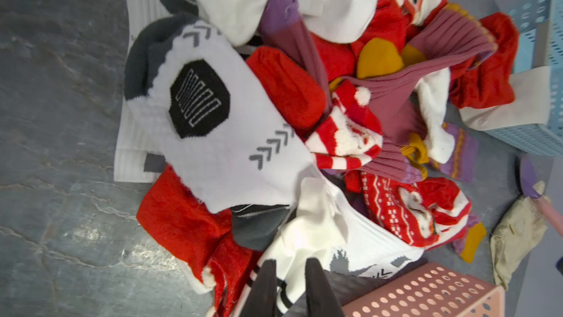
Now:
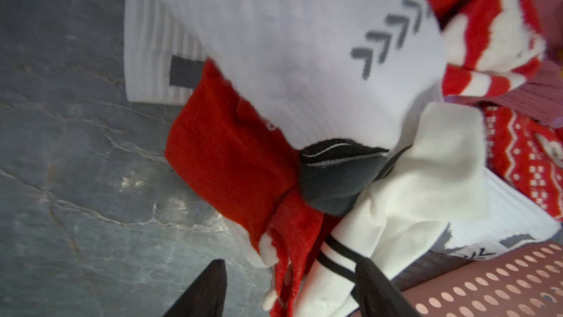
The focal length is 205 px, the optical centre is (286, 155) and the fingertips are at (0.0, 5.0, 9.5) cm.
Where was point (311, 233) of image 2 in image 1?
[242, 263]
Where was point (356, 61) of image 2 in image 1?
[253, 161]
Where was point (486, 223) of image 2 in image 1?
[366, 250]
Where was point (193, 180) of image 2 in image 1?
[154, 232]
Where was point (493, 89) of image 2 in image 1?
[350, 165]
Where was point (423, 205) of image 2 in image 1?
[312, 239]
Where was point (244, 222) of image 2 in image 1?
[190, 260]
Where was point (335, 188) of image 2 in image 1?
[255, 232]
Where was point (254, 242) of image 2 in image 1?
[197, 274]
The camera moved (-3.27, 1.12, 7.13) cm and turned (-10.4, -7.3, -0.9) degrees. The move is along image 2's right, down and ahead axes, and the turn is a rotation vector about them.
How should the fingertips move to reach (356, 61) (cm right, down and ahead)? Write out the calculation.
Same point in image 1: (253, 161)
Lens distortion: small
Without the rotation = (253, 161) rotated by (10.4, 7.3, 0.9) degrees = (279, 123)
Shift in x = 279 - 356 = -77 px
Pixels from centre = 279 - 286 = -7 px
Depth = (focal length * move right - pixels from centre * move ahead) / shift = (205 * (-3.27) - (-7) * 7.13) / (-77) = (-670.35 - (-49.91)) / (-77) = -620.44 / (-77) = 8.1 cm
Right of the camera: about 2.8 cm
Down from the camera: about -3.4 cm
From the fingertips = (right, down, depth) - fingertips = (2.8, -3.4, 8.1) - (0.0, 5.0, 9.5) = (2.8, -8.4, -1.4) cm
Between the fingers? no
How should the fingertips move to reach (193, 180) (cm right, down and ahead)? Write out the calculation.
Same point in image 1: (154, 232)
Lens distortion: small
Without the rotation = (154, 232) rotated by (10.4, 7.3, 0.9) degrees = (193, 187)
Shift in y = 187 - 180 = 7 px, too small to triangulate
Estimated depth: about 9.7 cm
Right of the camera = (x - centre x) * depth / focal length = (193 - 286) * 9.7 / 205 = -4.4 cm
Down from the camera = (y - centre y) * depth / focal length = (180 - 155) * 9.7 / 205 = 1.2 cm
From the fingertips = (right, down, depth) - fingertips = (-4.4, 1.2, 9.7) - (0.0, 5.0, 9.5) = (-4.4, -3.8, 0.2) cm
Between the fingers? no
